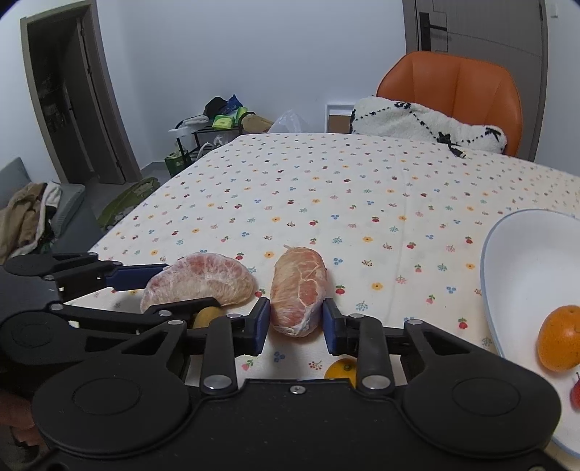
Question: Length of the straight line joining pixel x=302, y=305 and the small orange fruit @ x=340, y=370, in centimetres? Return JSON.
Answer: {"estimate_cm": 3.9}

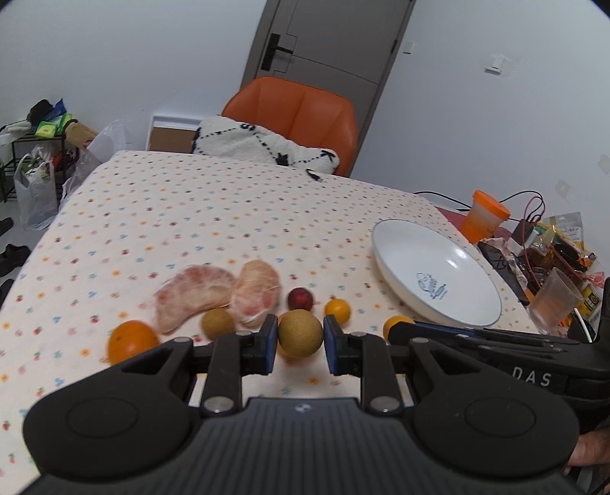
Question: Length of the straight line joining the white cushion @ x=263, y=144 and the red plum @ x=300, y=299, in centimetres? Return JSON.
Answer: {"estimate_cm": 71.3}

